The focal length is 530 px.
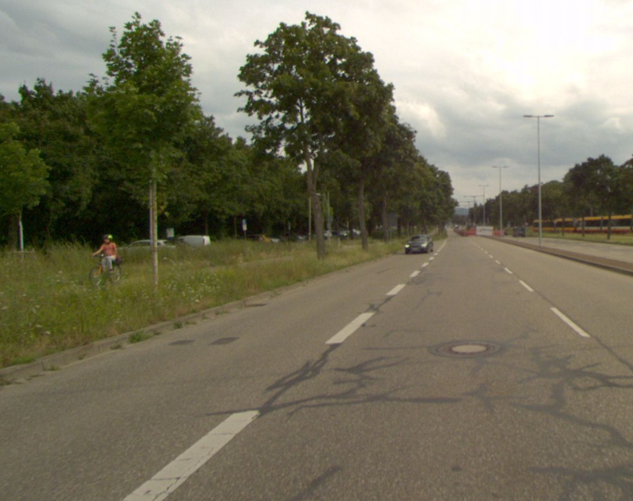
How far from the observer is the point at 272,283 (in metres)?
16.2

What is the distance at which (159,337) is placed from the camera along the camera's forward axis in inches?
400

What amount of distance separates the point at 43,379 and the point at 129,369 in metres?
0.90

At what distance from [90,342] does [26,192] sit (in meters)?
15.5

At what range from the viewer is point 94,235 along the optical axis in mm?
56240

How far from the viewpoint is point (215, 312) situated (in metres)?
12.5

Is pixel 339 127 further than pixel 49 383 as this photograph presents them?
Yes

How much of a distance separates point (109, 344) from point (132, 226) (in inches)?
2151

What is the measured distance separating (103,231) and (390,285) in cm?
4187

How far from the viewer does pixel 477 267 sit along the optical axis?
25.2 m

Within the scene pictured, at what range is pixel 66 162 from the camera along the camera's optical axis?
34.8 metres

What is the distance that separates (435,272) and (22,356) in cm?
1581

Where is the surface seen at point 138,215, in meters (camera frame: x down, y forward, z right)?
(-3.02, 50.80, -13.95)

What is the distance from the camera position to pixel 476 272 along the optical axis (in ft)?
73.0

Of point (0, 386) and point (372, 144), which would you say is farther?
point (372, 144)

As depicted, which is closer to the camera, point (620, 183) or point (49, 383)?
point (49, 383)

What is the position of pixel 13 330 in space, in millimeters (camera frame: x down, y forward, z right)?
(1097, 8788, -3935)

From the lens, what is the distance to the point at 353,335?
913cm

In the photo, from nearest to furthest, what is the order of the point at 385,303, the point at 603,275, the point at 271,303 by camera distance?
the point at 385,303 → the point at 271,303 → the point at 603,275

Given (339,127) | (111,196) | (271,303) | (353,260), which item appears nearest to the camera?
(271,303)

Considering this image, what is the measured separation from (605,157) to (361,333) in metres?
61.1

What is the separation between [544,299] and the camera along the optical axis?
1244 cm

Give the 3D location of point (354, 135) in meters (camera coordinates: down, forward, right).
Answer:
(-5.87, 27.48, 2.17)
